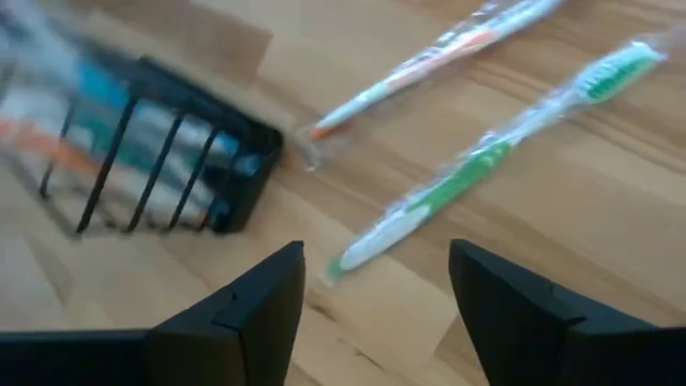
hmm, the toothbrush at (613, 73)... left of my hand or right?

right

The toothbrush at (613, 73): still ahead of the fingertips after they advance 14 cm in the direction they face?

no

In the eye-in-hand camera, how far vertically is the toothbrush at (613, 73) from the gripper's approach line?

5.2 cm up

